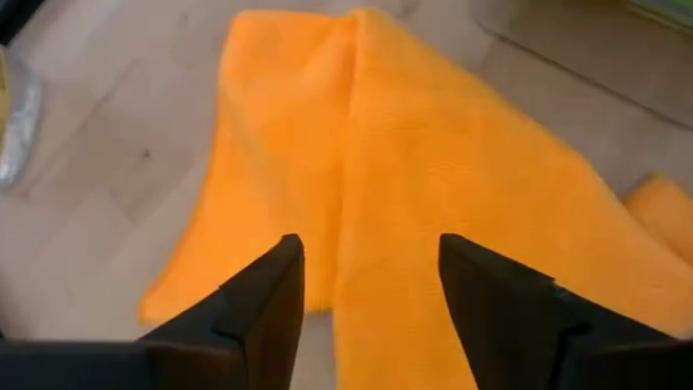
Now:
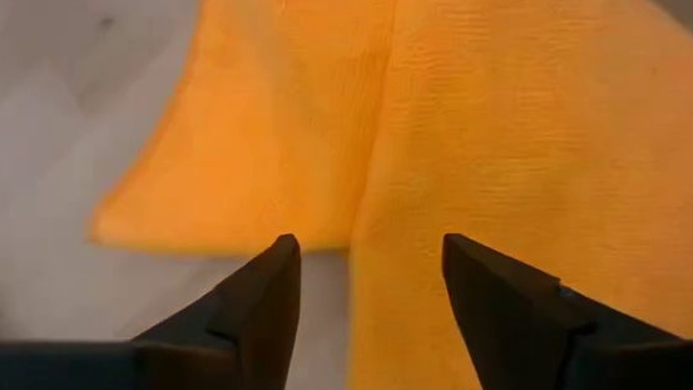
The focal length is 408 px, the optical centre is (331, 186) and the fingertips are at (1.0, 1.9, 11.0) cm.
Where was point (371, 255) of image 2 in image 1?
[346, 312]
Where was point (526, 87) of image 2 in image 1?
[442, 179]
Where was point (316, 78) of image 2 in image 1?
[293, 182]
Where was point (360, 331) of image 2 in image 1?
[344, 371]
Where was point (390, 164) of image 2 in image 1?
[353, 242]
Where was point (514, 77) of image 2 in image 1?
[433, 172]
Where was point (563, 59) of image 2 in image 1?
[464, 157]
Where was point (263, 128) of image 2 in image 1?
[260, 223]
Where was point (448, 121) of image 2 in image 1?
[391, 207]
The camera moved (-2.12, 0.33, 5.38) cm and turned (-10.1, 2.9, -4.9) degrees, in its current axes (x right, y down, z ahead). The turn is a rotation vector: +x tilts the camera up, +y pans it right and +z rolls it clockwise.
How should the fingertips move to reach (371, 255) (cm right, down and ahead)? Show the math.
In image 1: (346, 312)
Lens distortion: small
Without the rotation = (346, 312) rotated by (10.1, -2.9, 4.9) degrees = (318, 237)
Parallax in x = 318 − 371 = -53 px
Pixels from centre = 318 − 331 = -13 px
Depth = (focal length × move right − pixels from centre × move ahead) ÷ parallax = (408 × (-2.12) − (-13) × 5.38) ÷ (-53) = (-864.96 − (-69.94)) ÷ (-53) = -795.02 ÷ (-53) = 15.0 cm
Right of the camera = (x − centre x) × depth ÷ focal length = (371 − 331) × 15.0 ÷ 408 = 1.5 cm
Down from the camera = (y − centre y) × depth ÷ focal length = (255 − 186) × 15.0 ÷ 408 = 2.5 cm
From the fingertips = (right, down, depth) − fingertips = (1.5, 2.5, 15.0) − (1.0, 1.9, 11.0) = (0.5, 0.6, 4.0) cm
If I closed now, would that point be between the fingertips? no
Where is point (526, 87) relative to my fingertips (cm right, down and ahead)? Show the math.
In image 1: (442, 179)
Lens distortion: small
Without the rotation = (442, 179) rotated by (10.1, -2.9, 4.9) degrees = (425, 115)
Parallax in x = 425 − 526 = -101 px
Pixels from centre = 425 − 331 = 94 px
Depth = (focal length × move right − pixels from centre × move ahead) ÷ parallax = (408 × (-2.12) − 94 × 5.38) ÷ (-101) = (-864.96 − 505.72) ÷ (-101) = -1370.68 ÷ (-101) = 13.6 cm
Right of the camera = (x − centre x) × depth ÷ focal length = (526 − 331) × 13.6 ÷ 408 = 6.5 cm
Down from the camera = (y − centre y) × depth ÷ focal length = (87 − 186) × 13.6 ÷ 408 = -3.3 cm
From the fingertips = (right, down, depth) − fingertips = (6.5, -3.3, 13.6) − (1.0, 1.9, 11.0) = (5.5, -5.2, 2.6) cm
If I closed now, would that point be between the fingertips? no
